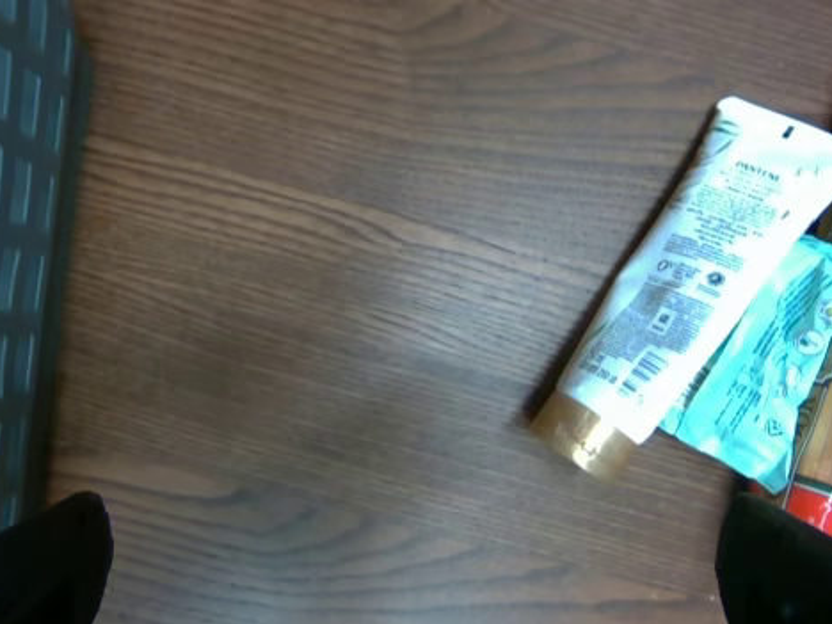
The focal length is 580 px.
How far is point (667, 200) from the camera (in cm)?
31.8
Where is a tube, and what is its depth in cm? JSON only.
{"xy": [770, 169], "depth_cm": 28.7}
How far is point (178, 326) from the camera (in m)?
0.31
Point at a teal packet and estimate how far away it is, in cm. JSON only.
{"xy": [825, 292], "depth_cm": 27.8}
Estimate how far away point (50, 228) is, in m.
0.28
